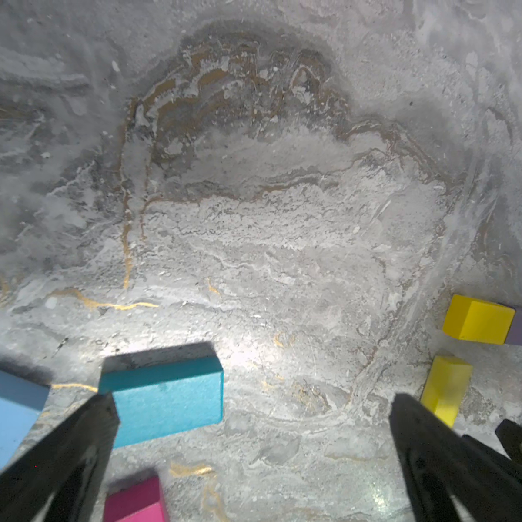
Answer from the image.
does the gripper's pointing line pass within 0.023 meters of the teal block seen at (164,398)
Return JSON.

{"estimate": false}

